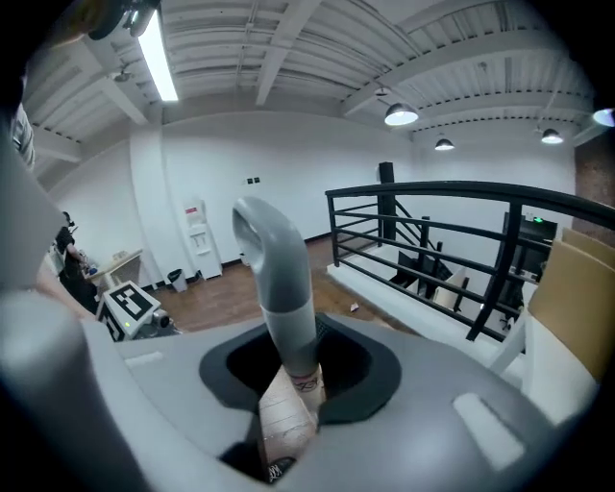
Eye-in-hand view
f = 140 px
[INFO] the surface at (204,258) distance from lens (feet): 6.6
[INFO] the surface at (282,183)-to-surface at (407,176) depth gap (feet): 5.2
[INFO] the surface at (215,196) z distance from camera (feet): 6.8
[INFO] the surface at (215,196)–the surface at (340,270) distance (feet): 7.1
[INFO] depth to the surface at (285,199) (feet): 8.5
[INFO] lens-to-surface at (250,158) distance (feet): 7.0
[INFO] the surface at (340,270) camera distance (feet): 5.4
